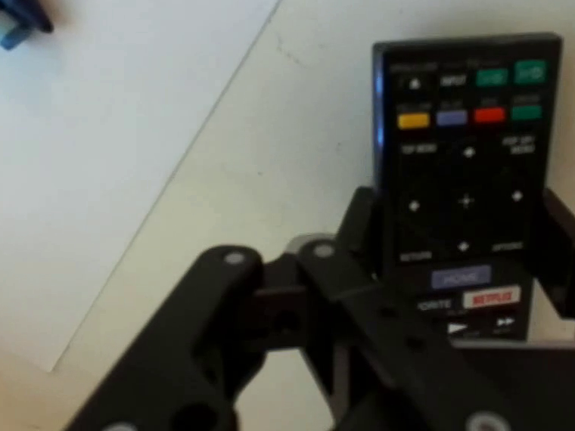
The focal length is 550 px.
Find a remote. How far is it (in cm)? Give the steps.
Pixel: (464, 99)
Opposite edges: (375, 186), (544, 186)
Size in the image = 544 − 375 = 169 px
Actual size ≈ 4.5 cm
Distance = focal length × actual size ÷ size in the image = 550 × 4.5 ÷ 169 = 14.6 cm
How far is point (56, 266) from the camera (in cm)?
17.5
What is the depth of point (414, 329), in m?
0.091
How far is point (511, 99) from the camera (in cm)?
13.6
